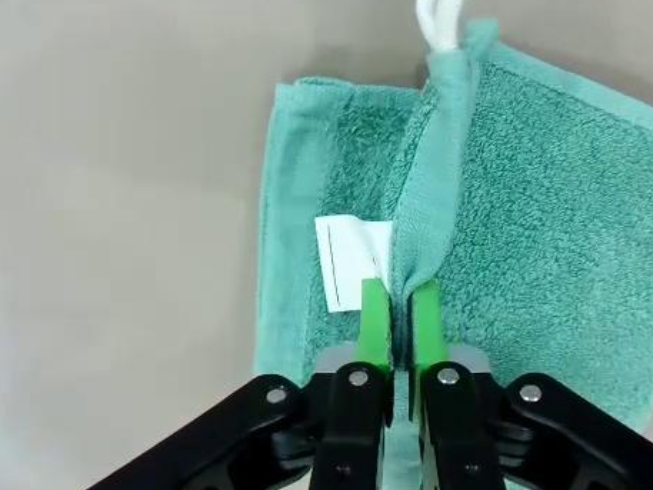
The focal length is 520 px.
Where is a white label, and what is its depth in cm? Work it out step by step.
Pixel: (353, 246)
Edge pixels: (354, 216), (354, 309)
Apparent span = 309 − 216 = 93 px
Actual span ≈ 2.7 cm
Distance from the camera = focal length × actual span / apparent span = 520 × 2.7 / 93 = 15.1 cm
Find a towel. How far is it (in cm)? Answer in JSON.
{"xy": [570, 210], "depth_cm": 16.2}
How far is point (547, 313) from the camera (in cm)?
16.8
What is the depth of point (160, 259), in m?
0.20
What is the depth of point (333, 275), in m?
0.15
